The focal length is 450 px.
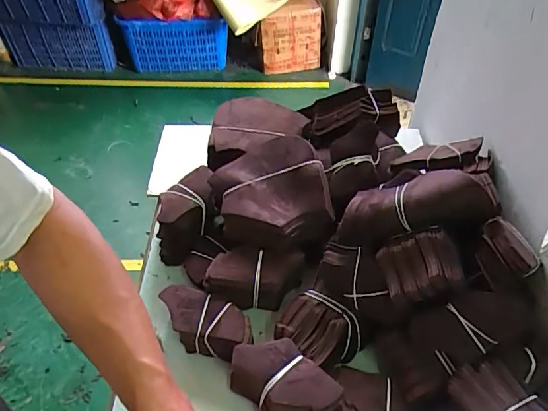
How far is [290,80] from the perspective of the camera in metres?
2.540

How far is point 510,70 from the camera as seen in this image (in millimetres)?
794

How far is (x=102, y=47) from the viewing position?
2506mm

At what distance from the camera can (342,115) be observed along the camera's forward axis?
0.829 metres

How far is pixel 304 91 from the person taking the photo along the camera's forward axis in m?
2.593

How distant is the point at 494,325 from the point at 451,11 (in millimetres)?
555

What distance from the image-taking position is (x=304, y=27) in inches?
99.15

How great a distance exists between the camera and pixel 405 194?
59.2cm

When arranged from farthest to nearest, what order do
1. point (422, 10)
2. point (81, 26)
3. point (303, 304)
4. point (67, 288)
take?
point (81, 26), point (422, 10), point (303, 304), point (67, 288)

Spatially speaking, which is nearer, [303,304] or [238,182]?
[303,304]

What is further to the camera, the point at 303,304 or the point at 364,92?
the point at 364,92

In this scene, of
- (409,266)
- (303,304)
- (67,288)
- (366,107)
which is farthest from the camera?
(366,107)

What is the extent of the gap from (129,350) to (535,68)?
31.24 inches

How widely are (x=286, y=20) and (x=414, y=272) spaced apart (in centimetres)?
213.9

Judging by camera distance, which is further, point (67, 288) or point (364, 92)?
point (364, 92)

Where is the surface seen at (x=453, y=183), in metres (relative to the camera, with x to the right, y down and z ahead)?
(0.228, -0.028, 0.570)

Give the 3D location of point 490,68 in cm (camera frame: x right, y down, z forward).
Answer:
(38.9, -24.7, 80.8)

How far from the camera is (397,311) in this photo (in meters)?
0.561

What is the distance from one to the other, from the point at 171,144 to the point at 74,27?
183.5cm

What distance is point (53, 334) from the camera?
1.478 metres

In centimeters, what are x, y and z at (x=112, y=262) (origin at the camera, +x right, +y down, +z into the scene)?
(-14.0, 5.0, 39.0)

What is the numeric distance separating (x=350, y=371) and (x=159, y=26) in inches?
88.87

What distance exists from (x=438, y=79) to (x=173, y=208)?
0.581m
